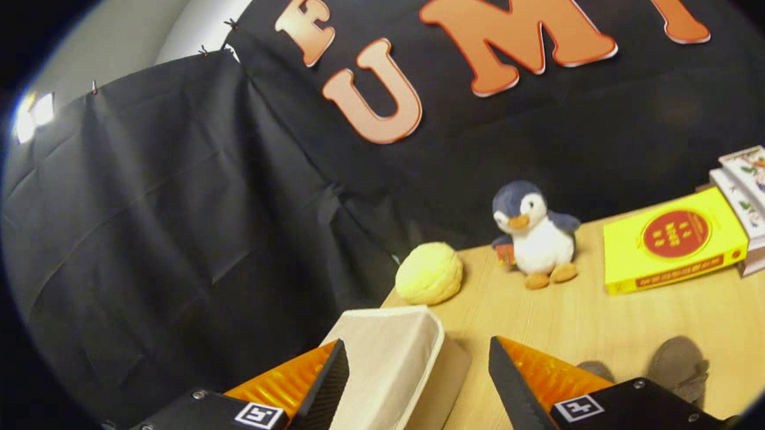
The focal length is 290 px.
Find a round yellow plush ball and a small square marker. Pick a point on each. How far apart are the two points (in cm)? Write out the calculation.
Round yellow plush ball: pixel (429, 272), depth ≈ 60.0 cm
Small square marker: pixel (578, 407), depth ≈ 6.2 cm
Gap in the image plane ≈ 5.2 cm
Depth gap = 60.0 - 6.2 = 53.8 cm
Distance = √(gap in the image plane² + depth gap²) = √(5.2² + 53.8²) = 54.1 cm
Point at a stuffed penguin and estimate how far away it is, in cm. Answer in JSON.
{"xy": [537, 235], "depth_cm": 46.8}
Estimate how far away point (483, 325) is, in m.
0.479
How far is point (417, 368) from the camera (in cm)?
31.5
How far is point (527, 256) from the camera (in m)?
0.485
